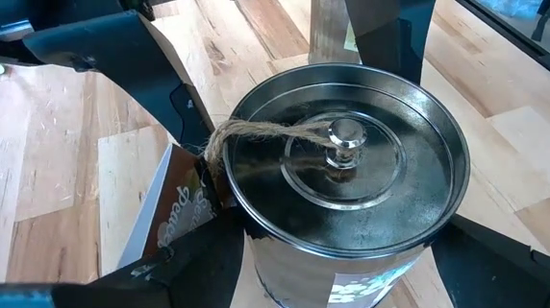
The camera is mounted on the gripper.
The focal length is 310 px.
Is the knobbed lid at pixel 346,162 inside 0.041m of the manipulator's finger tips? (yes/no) Yes.
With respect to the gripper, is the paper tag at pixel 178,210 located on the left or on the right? left
